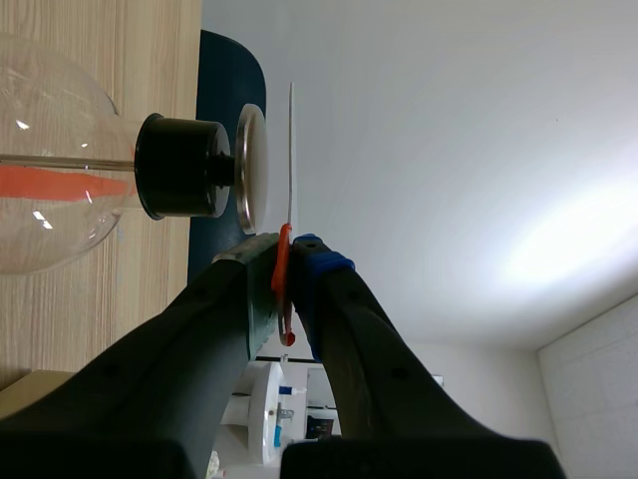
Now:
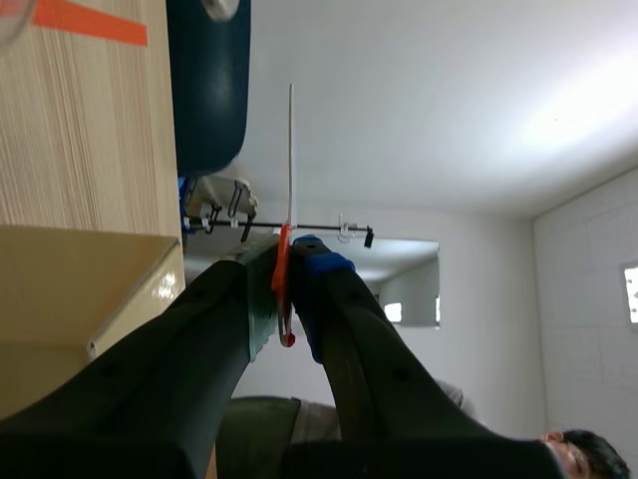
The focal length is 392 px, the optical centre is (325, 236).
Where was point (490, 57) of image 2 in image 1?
[473, 202]
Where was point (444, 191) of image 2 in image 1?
[443, 322]
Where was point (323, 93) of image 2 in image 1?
[323, 232]
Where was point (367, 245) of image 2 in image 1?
hidden
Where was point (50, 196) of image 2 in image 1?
[77, 341]
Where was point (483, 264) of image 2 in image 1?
[492, 401]
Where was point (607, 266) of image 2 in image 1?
[619, 404]
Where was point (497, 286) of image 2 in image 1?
[510, 426]
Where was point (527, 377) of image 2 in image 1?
out of view
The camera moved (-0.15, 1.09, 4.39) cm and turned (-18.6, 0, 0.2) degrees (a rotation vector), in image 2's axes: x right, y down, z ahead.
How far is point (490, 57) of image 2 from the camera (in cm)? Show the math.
Same point in image 1: (473, 202)
Lens distortion: small
Without the rotation = (473, 202) rotated by (18.6, 0, -0.2) degrees = (486, 64)
Parallax in y = 64 - 57 = 7 px, too small to triangulate
Depth by eye ≈ 123.8 cm
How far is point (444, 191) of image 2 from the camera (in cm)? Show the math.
Same point in image 1: (443, 322)
Lens distortion: small
Without the rotation = (443, 322) rotated by (18.6, 0, -0.2) degrees = (441, 193)
Parallax in x = 441 - 444 = -3 px, too small to triangulate
Depth by eye ≈ 227.1 cm
